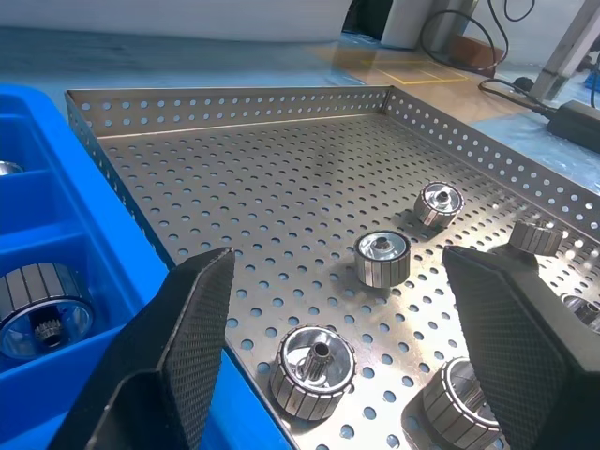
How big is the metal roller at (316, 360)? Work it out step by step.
True span ≈ 4.0 cm
Endpoints: (299, 418), (326, 328)
Span in pixels = sqrt((326 - 299)^2 + (418 - 328)^2) = 94 px
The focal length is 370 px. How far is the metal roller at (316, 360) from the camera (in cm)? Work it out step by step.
Depth = focal length * true span / span in pixels = 370 * 4.0 / 94 = 15.7 cm
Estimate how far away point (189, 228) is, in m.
0.24
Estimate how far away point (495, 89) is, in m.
0.85
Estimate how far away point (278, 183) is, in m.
0.31
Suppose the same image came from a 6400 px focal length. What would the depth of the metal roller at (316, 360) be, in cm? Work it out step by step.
Depth = focal length * true span / span in pixels = 6400 * 4.0 / 94 = 272.3 cm
